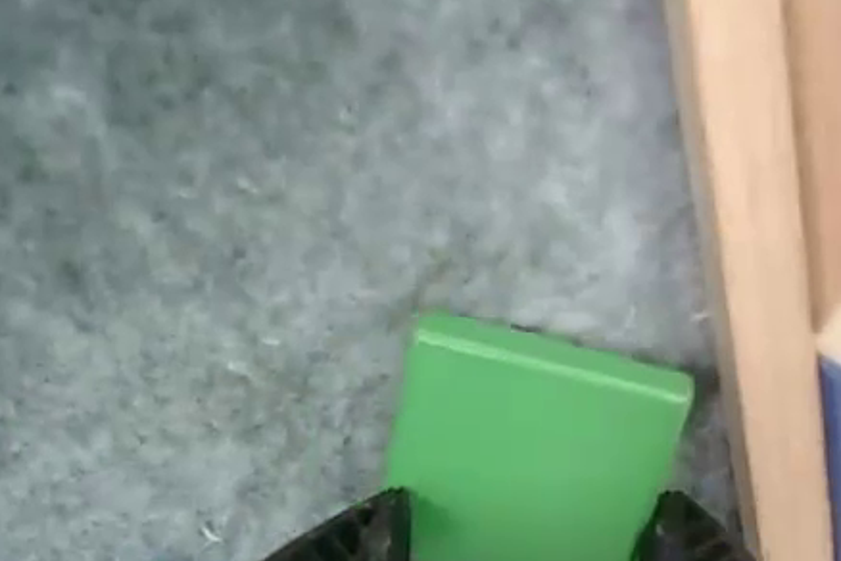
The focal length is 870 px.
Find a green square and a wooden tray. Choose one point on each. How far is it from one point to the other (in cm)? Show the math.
Green square: at (534, 446), depth ~ 12.4 cm
Wooden tray: at (722, 206), depth ~ 11.1 cm
Offset in the image plane ~ 3.9 cm
Depth offset = 12.4 - 11.1 = 1.3 cm
Straight-line distance = sqrt(offset in the image plane**2 + depth offset**2) = sqrt(3.9**2 + 1.3**2) = 4.1 cm
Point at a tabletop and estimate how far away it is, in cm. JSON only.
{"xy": [123, 206], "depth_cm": 11.2}
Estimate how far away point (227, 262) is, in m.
0.114
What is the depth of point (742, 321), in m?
0.116
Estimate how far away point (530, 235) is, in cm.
11.5
